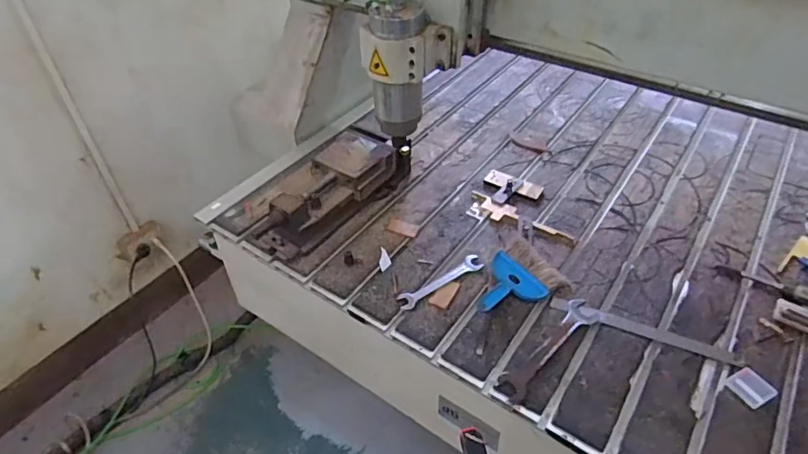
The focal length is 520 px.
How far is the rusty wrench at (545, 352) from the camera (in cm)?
89.1
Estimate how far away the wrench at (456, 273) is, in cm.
101.1
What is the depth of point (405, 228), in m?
1.120
